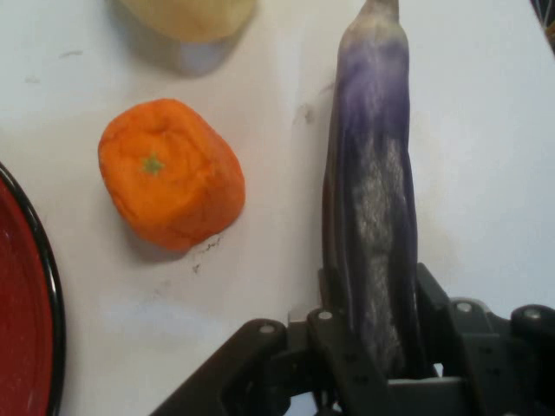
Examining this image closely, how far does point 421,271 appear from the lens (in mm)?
172

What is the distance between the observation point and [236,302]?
0.822 ft

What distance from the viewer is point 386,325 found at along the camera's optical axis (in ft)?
0.521

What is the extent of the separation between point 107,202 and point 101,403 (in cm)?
9.6

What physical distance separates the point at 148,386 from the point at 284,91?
0.159 m

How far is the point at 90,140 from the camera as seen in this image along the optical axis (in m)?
0.273

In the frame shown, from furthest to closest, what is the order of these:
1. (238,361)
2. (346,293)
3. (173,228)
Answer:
(173,228), (346,293), (238,361)

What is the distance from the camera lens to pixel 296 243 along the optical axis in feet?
0.833

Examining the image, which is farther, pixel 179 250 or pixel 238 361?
pixel 179 250

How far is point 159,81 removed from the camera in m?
0.277

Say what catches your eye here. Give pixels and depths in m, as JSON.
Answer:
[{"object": "eggplant", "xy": [372, 217], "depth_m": 0.170}]

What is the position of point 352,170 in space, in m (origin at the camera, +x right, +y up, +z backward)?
(0.025, 0.013, -0.176)

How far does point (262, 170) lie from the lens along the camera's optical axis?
0.263m

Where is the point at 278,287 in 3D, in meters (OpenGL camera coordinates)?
(0.000, -0.038, -0.250)

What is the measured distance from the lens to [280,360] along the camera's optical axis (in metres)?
0.129

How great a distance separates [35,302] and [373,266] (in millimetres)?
159

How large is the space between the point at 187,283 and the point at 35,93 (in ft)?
0.432

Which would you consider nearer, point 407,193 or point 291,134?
point 407,193
